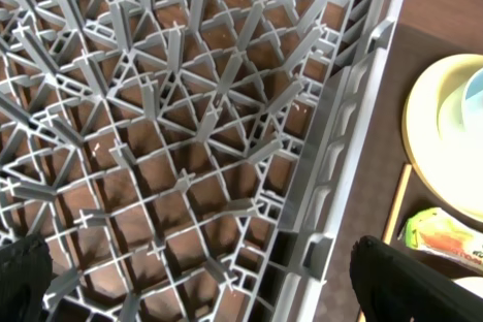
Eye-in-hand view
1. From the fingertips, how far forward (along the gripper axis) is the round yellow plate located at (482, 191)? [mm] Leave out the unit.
220
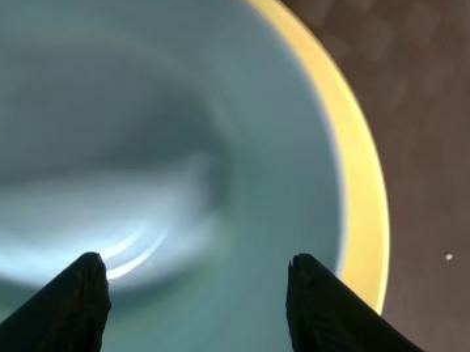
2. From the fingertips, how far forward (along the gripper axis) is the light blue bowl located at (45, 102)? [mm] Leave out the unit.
44
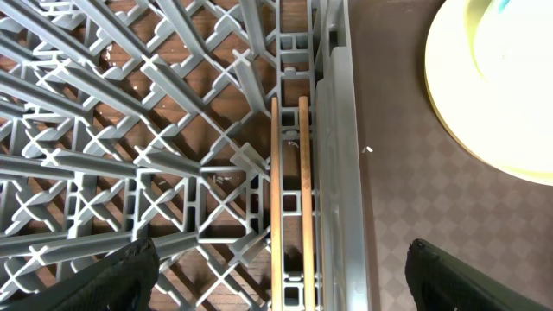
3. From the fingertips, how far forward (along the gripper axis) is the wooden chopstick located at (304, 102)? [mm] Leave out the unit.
150
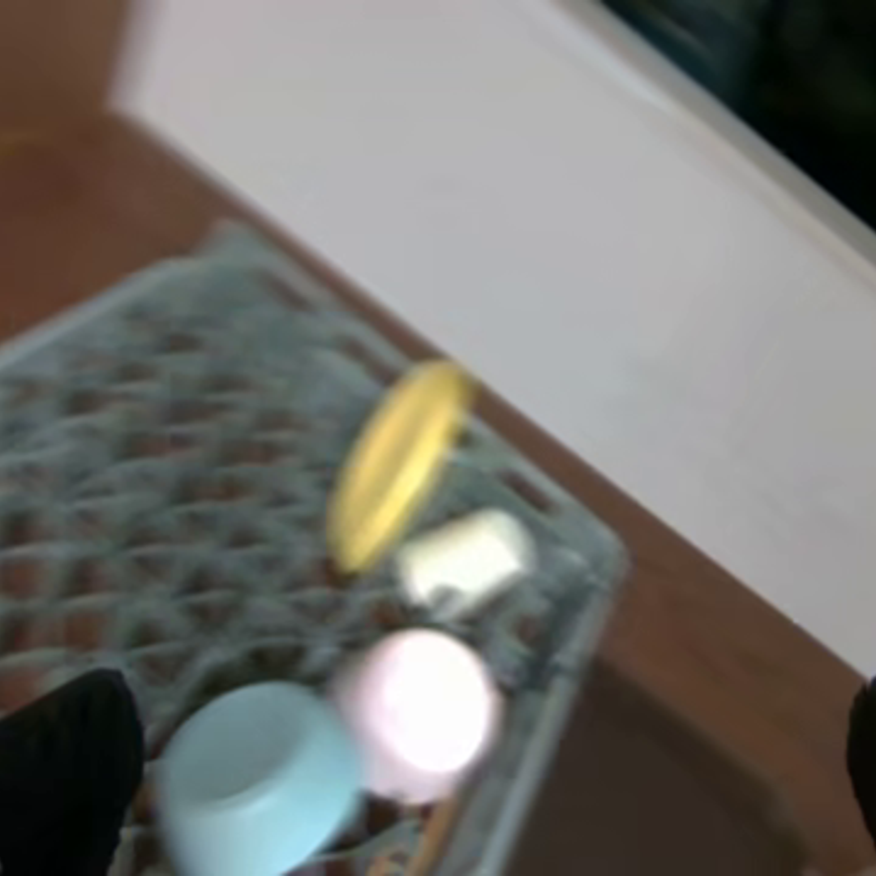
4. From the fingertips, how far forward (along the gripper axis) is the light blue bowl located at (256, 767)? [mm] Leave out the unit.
243
